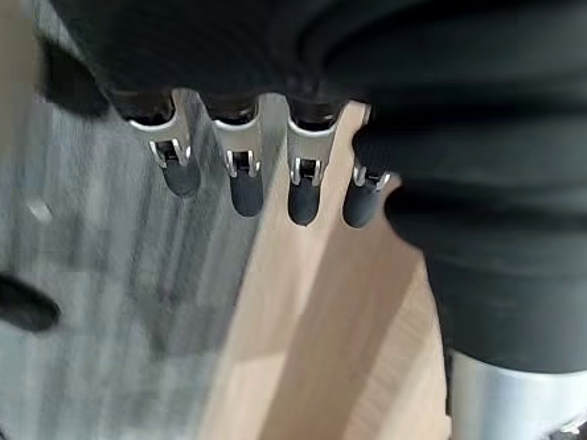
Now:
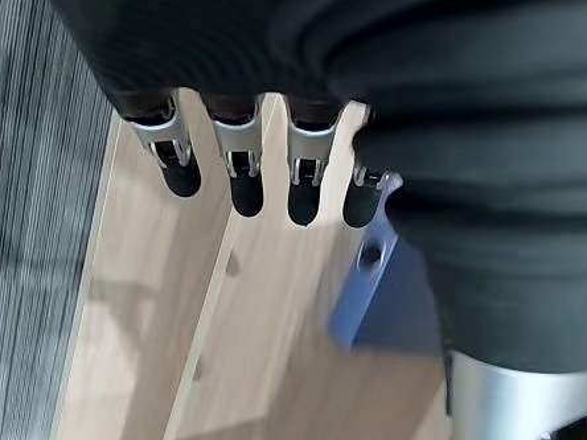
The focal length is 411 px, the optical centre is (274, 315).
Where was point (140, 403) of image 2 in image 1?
[282, 401]
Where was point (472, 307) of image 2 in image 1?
on the gripper
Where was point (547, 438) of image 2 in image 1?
on the gripper
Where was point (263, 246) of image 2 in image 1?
hidden
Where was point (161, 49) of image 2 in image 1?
on the gripper
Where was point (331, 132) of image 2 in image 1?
on the gripper
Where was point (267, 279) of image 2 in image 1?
hidden
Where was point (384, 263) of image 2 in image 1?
out of view
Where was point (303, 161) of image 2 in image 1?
on the gripper
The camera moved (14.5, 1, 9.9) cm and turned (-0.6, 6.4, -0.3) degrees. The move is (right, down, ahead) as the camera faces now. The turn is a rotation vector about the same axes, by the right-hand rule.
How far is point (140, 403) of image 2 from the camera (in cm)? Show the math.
In image 1: (282, 401)
Lens distortion: small
Corrected for the turn = (282, 401) rotated by (0.6, -6.4, 0.3) degrees = (236, 397)
Parallax in x = 236 - 140 = 96 px
Pixels from centre = 236 - 274 = -38 px
Depth = (focal length * move right - pixels from centre * move ahead) / parallax = (411 * 14.5 - (-38) * 9.9) / 96 = (5959.5 - (-376.2)) / 96 = 6335.7 / 96 = 66.0 cm
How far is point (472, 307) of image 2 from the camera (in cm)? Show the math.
In image 1: it moves with the camera, so can't triangulate
Depth by eye ~ 6.0 cm
